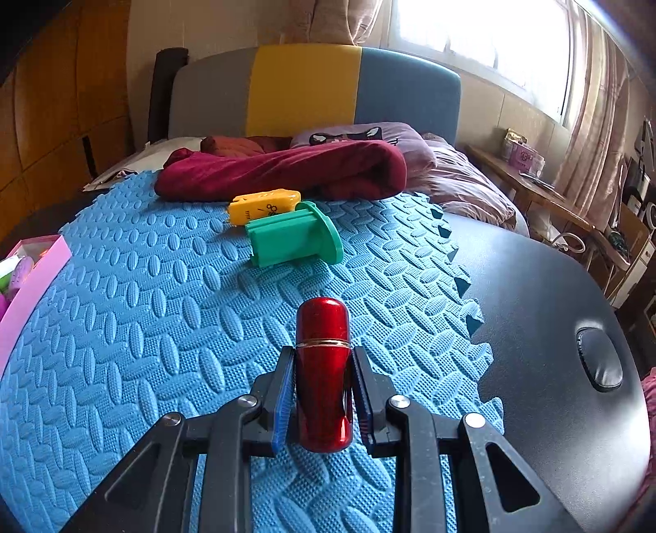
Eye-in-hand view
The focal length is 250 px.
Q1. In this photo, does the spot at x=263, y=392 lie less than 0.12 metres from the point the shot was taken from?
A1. yes

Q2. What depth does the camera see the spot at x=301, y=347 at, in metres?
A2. 0.110

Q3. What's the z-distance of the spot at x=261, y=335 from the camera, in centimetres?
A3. 15.0

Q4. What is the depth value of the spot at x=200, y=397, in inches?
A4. 4.6

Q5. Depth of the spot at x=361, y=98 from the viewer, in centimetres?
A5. 65.8

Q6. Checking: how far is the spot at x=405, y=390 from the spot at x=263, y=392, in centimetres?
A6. 8.6

